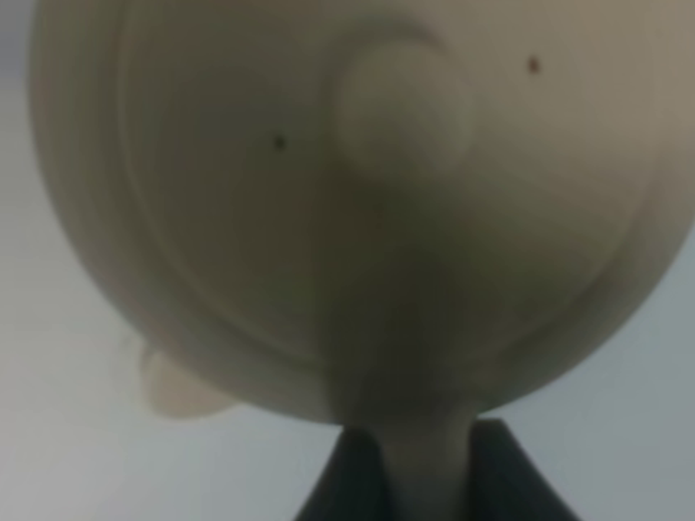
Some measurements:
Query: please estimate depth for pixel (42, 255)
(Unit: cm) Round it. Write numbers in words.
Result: Twenty-six centimetres
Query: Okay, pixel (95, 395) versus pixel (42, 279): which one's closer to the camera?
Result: Pixel (42, 279)
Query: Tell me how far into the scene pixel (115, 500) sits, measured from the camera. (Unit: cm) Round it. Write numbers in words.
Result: Forty-one centimetres
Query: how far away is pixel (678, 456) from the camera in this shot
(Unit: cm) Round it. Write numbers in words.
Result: Fifty-four centimetres
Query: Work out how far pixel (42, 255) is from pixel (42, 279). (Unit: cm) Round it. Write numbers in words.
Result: One centimetre
